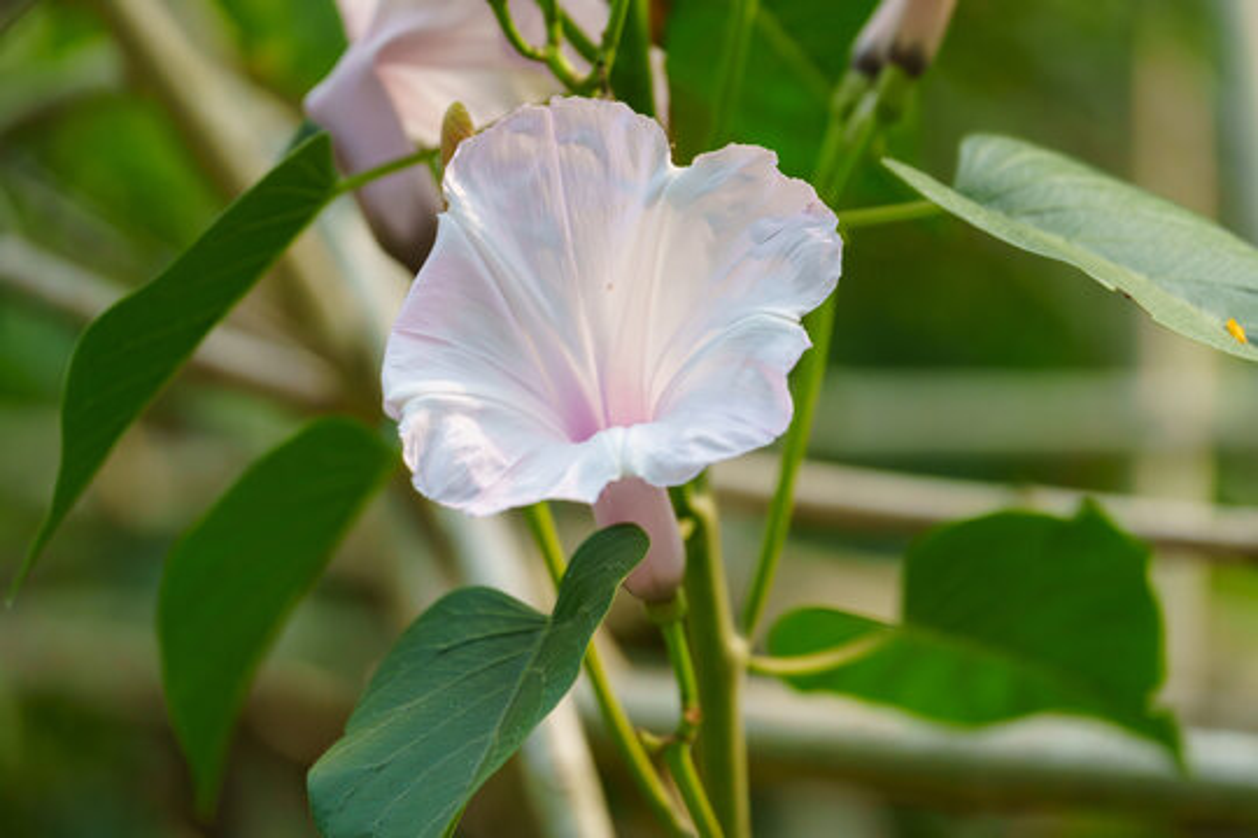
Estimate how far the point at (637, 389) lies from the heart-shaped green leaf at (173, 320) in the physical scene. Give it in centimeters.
Approximately 9.9 centimeters.
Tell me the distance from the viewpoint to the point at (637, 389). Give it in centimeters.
Approximately 38.8 centimeters.
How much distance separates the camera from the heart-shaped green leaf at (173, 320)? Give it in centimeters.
Approximately 43.3 centimeters.
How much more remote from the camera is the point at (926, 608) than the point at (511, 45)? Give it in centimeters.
Approximately 9.4 centimeters.
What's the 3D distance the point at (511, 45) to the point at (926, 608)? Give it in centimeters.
Approximately 17.3 centimeters.
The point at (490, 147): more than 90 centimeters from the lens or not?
No.
